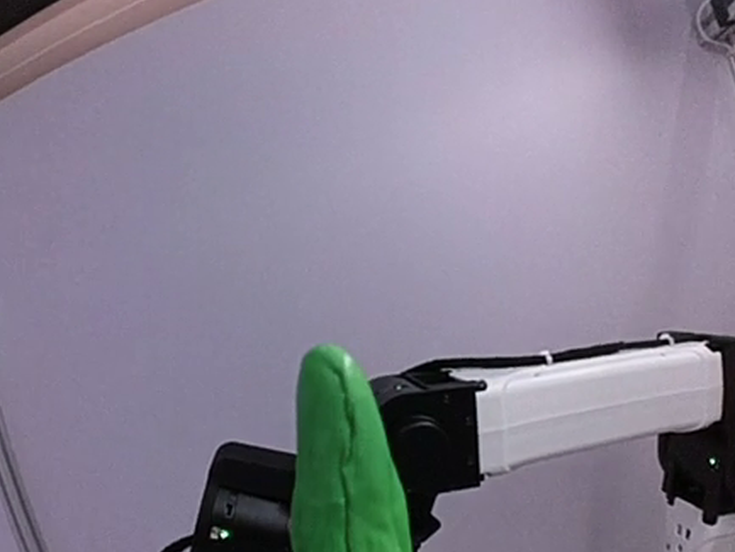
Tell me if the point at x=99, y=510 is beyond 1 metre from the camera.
no
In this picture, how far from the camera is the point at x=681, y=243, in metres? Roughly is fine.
roughly 0.55 metres
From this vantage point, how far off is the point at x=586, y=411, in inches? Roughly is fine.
roughly 12 inches
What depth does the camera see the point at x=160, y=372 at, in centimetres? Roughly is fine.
roughly 65 centimetres
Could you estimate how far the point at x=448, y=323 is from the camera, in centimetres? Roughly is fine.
roughly 59 centimetres
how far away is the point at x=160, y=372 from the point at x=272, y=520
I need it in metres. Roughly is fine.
roughly 0.42 metres
